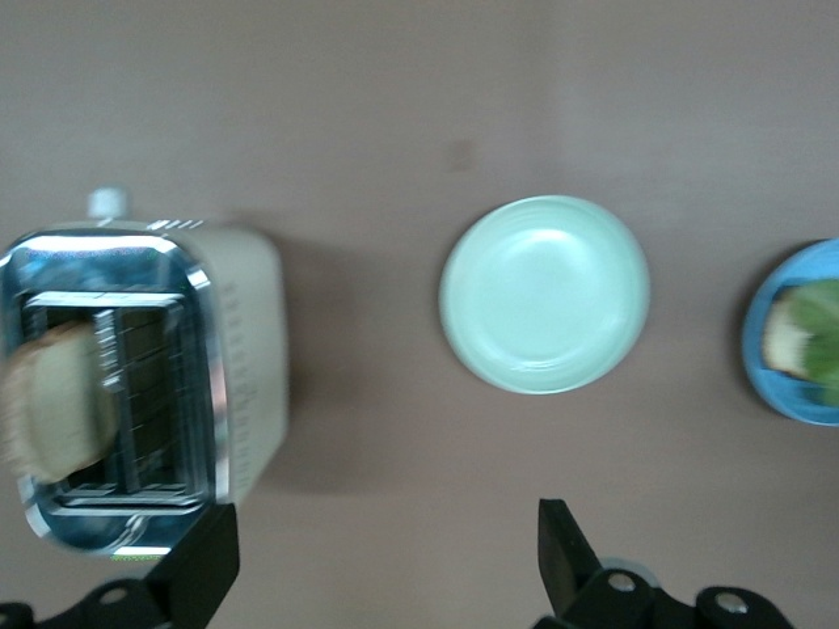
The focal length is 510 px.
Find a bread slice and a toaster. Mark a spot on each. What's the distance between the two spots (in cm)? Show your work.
Bread slice: at (57, 409), depth ≈ 33.6 cm
Toaster: at (178, 298), depth ≈ 34.4 cm
Offset across the image ≈ 10.8 cm
Depth offset = 34.4 - 33.6 = 0.8 cm
Distance = √(offset across the image² + depth offset²) = √(10.8² + 0.8²) = 10.8 cm
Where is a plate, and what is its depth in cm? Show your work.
Location: (546, 281)
Edges: (439, 295), (648, 295)
Span in pixels = 648 - 439 = 209 px
Physical span ≈ 21.1 cm
Depth = focal length · physical span / span in pixels = 510 · 21.1 / 209 = 51.5 cm
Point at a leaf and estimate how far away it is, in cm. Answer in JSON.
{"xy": [814, 308], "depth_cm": 49.4}
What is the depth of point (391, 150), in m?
0.501
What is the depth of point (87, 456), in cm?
36.1
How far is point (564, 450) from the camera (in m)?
0.559
